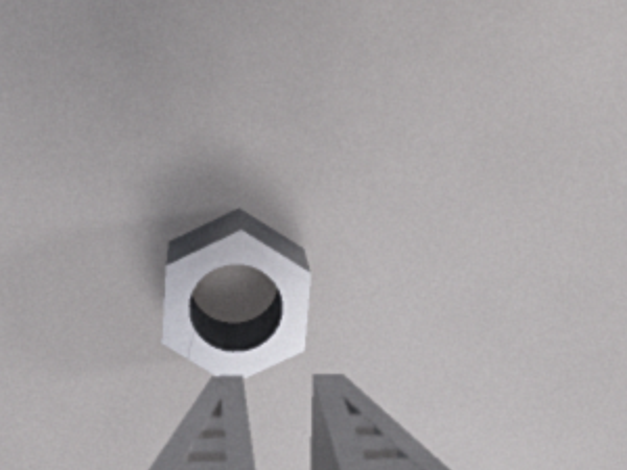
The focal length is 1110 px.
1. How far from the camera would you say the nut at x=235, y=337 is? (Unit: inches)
~6.1 inches
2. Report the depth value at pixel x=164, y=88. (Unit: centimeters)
~14.9 centimeters
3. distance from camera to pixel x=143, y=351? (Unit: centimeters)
~16.1 centimeters
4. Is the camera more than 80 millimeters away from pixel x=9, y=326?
yes
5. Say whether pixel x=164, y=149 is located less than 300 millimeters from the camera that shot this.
yes
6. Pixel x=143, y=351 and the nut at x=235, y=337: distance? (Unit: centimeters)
~1.5 centimeters
